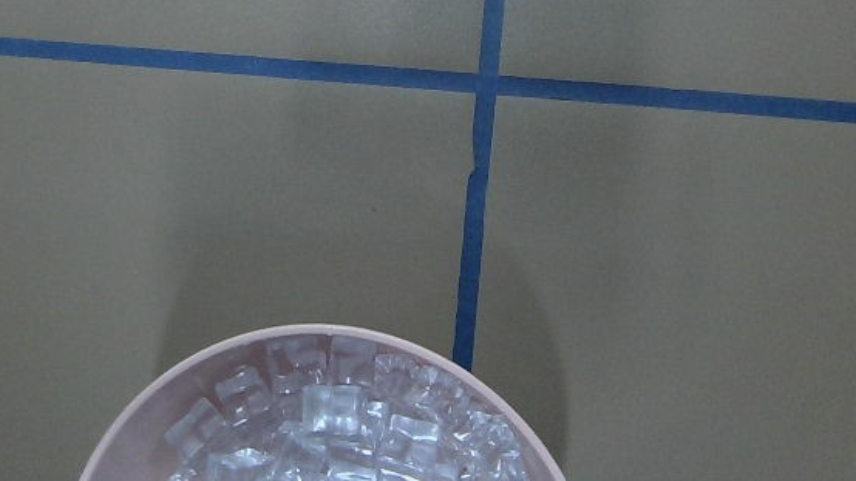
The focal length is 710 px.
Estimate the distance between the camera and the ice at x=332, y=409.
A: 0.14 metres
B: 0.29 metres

B

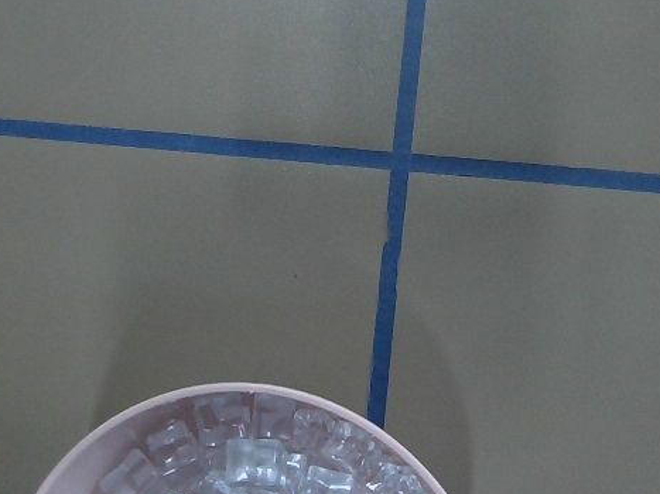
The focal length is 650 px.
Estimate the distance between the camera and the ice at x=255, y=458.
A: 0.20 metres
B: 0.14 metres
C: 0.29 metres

C

